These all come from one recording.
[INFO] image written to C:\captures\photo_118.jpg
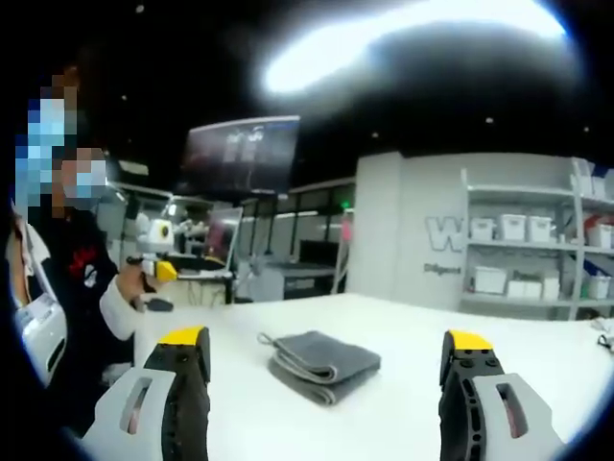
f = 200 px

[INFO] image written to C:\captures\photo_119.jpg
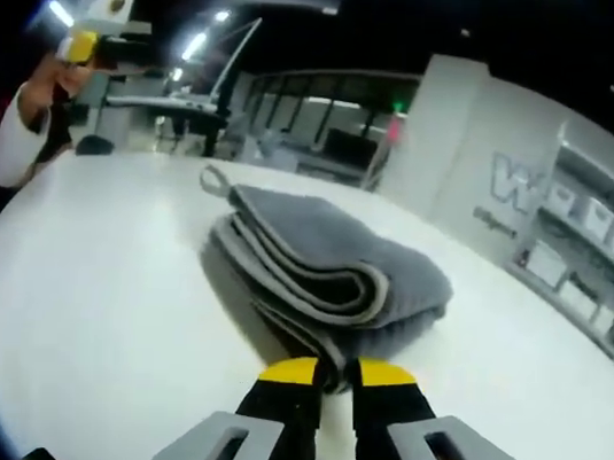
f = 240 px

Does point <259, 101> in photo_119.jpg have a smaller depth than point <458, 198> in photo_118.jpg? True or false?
false
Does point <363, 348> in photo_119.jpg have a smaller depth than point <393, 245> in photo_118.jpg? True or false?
true
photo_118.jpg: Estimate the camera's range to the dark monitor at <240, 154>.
2.4ft
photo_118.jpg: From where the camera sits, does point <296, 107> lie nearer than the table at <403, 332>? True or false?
false
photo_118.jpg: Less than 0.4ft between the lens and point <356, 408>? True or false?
false
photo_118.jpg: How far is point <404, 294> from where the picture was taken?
8.6ft
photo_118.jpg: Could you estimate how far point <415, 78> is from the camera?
5.1ft
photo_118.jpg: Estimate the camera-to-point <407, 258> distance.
8.7ft
